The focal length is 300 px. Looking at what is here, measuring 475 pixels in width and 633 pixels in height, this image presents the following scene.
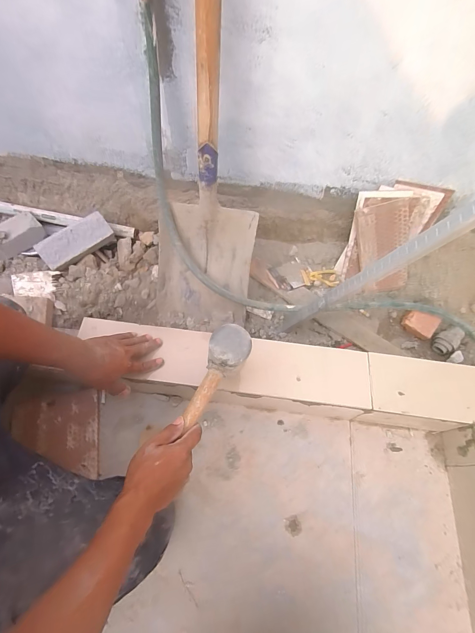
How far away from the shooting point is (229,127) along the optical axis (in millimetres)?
680

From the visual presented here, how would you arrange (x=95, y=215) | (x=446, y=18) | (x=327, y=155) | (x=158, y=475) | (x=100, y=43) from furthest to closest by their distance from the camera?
(x=95, y=215), (x=327, y=155), (x=100, y=43), (x=446, y=18), (x=158, y=475)

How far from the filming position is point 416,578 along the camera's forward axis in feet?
1.661

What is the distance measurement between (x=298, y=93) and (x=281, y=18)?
0.109 metres

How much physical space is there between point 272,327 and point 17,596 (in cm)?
68.7

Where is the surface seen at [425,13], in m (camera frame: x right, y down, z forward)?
(0.275, -0.443, 0.516)

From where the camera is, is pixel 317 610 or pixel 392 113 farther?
pixel 392 113

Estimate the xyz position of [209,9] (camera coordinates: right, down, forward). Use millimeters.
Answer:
(-42, -412, 455)

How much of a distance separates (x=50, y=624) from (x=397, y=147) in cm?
90.6

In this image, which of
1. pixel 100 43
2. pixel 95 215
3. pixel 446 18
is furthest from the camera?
pixel 95 215

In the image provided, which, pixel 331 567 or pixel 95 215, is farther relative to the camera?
pixel 95 215

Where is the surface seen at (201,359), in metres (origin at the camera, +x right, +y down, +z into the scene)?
(-0.073, 0.090, 0.593)

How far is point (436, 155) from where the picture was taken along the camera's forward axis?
683 mm

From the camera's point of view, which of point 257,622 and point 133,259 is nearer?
point 257,622

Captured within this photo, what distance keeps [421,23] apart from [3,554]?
0.924 m

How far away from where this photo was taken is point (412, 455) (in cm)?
62.2

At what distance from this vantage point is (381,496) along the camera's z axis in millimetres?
571

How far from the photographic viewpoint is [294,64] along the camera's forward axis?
584 millimetres

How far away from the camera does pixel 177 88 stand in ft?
2.069

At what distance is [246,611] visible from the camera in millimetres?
472

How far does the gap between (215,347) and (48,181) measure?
739 mm

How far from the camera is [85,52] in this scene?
0.596 metres

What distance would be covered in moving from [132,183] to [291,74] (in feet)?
1.465
